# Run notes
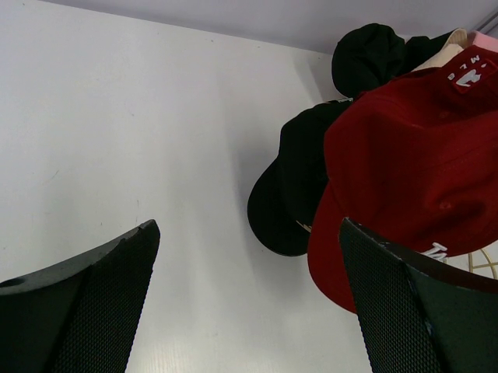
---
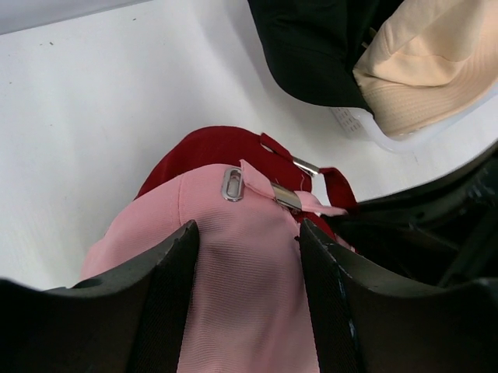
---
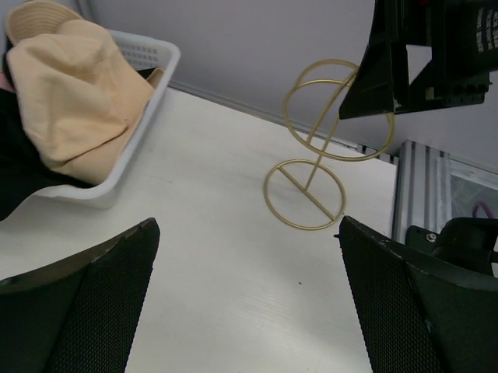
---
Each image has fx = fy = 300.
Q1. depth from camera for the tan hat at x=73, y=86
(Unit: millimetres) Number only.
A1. 392

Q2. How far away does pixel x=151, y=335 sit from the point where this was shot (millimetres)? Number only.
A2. 382

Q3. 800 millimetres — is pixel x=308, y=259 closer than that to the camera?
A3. yes

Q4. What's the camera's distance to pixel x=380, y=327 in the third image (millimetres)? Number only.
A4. 106

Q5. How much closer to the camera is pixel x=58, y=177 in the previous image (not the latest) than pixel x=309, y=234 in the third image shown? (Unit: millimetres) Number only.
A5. 131

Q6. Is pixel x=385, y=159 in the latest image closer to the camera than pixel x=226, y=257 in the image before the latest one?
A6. no

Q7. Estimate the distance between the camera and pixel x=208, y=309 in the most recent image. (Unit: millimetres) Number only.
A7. 407

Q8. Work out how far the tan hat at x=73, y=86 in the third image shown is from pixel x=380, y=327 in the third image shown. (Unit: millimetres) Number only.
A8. 439

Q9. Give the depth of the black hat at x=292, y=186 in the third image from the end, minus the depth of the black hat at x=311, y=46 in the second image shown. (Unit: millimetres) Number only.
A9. 71

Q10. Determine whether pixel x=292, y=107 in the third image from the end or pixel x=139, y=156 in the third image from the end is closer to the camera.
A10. pixel x=139, y=156 in the third image from the end

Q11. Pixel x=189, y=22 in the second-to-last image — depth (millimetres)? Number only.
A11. 406

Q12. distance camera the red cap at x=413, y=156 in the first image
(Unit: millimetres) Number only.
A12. 231

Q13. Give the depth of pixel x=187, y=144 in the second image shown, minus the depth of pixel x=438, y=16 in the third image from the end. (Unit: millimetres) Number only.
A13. -536

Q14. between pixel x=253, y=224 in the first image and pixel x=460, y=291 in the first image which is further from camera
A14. pixel x=253, y=224 in the first image

